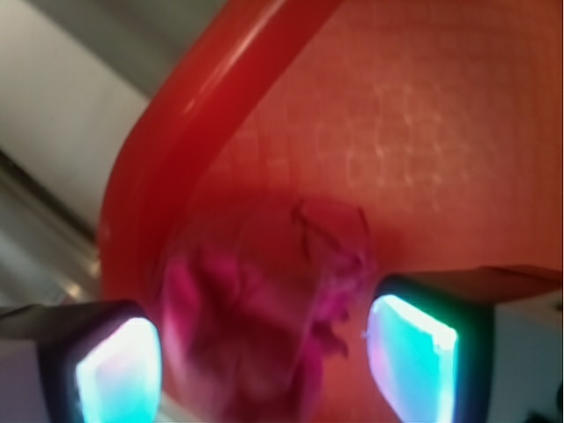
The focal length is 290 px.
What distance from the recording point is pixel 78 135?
0.285 feet

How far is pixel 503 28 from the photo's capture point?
8.0cm

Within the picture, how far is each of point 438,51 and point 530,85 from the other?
3.3cm

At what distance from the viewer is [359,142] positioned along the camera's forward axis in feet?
0.298

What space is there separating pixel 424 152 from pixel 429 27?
0.123ft

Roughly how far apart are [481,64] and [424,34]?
0.021 metres

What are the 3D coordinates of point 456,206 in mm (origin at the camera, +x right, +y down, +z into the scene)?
(62, -3, 94)

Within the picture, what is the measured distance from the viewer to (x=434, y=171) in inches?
3.60

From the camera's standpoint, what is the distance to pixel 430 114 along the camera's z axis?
0.088m

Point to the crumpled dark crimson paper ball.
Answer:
(263, 308)

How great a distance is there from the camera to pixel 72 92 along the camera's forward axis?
0.084 meters

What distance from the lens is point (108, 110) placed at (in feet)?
0.279

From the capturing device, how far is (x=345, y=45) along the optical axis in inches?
3.32

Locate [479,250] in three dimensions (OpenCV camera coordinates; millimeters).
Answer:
(73, 12, 96)

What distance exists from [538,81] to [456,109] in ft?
0.097
